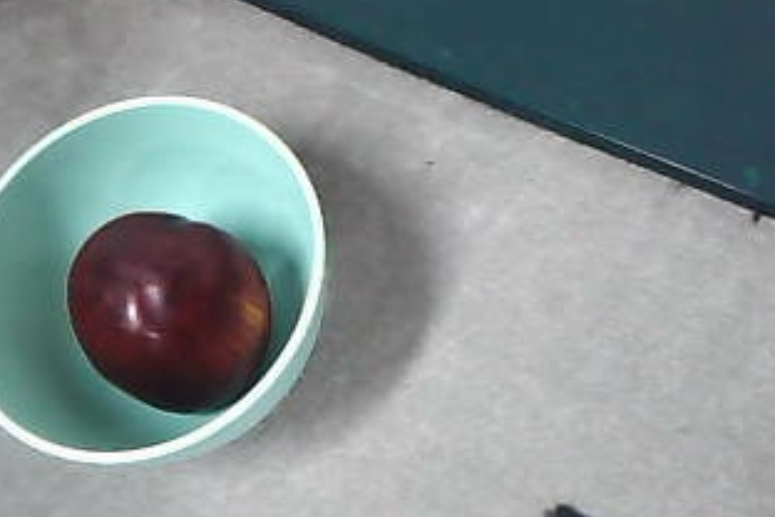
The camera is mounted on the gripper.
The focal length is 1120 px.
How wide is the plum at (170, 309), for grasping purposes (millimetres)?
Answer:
63 millimetres
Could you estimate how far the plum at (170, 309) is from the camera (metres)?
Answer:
0.327 metres
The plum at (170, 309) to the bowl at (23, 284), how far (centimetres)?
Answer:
6.5 centimetres
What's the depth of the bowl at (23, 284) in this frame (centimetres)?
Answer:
36.7 centimetres
